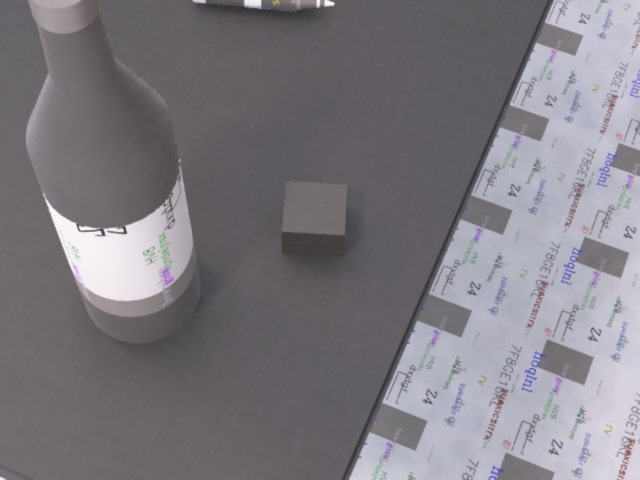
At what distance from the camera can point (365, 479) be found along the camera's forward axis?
1463mm

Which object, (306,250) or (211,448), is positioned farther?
(306,250)

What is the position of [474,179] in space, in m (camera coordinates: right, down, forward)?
(0.108, -0.042, 0.821)

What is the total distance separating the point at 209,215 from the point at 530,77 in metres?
1.070

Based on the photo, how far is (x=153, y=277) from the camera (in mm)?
681

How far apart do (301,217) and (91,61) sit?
25.4 cm

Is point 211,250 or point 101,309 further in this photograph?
point 211,250

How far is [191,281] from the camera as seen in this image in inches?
28.81

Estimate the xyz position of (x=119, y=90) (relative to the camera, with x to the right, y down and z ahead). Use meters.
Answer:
(-0.097, -0.072, 0.564)

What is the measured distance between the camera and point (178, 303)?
2.393 feet

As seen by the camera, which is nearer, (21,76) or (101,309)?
(101,309)

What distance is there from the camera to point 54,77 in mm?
548

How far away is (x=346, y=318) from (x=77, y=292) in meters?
0.178

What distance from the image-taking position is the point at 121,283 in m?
0.677

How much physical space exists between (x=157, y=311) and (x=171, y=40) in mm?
245

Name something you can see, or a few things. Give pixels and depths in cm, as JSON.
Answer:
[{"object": "block", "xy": [314, 218], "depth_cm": 76.3}]

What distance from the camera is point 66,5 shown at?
50.0 centimetres

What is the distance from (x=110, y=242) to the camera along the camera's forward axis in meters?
0.633
